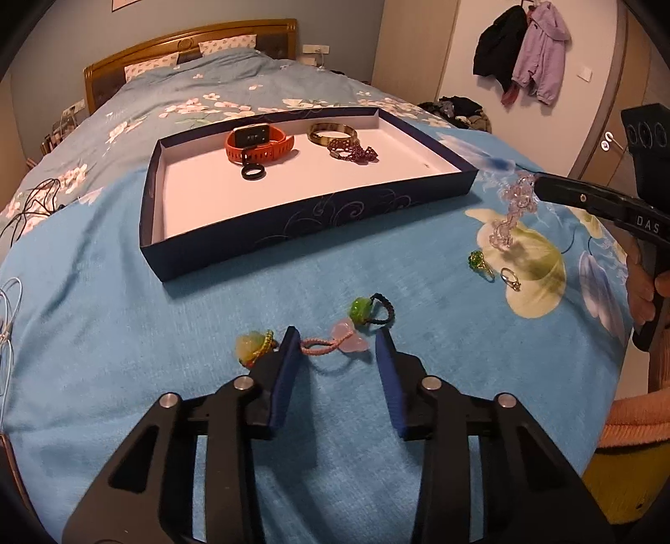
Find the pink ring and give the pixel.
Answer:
(331, 343)

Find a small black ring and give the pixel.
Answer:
[253, 172]

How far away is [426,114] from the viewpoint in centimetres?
78.1

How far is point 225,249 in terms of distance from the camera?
14.9 centimetres

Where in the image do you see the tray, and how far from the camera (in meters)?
(302, 218), 0.162 meters

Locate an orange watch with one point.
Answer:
(258, 144)

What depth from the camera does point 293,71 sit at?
3.770 feet

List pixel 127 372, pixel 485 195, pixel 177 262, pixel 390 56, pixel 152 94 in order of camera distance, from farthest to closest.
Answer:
pixel 390 56 → pixel 152 94 → pixel 485 195 → pixel 177 262 → pixel 127 372

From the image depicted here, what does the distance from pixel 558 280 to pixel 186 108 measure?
810 millimetres

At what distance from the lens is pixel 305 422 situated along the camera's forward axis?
0.10 meters

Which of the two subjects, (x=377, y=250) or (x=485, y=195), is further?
(x=485, y=195)

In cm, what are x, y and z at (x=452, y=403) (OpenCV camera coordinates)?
(3.5, 4.1, 6.6)

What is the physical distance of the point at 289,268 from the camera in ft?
0.52

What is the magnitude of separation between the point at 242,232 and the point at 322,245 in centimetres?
5.5

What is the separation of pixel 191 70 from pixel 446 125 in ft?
5.18

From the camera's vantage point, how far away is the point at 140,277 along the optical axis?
0.449 feet

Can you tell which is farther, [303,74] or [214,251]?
[303,74]

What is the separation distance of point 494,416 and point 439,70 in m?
2.24

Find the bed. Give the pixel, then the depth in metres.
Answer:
(126,318), 0.117 metres

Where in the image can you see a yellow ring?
[251, 345]

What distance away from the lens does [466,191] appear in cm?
24.4

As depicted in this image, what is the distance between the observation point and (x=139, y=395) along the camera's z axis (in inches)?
3.60

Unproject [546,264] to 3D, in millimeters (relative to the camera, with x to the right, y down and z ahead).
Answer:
(205, -6, 193)
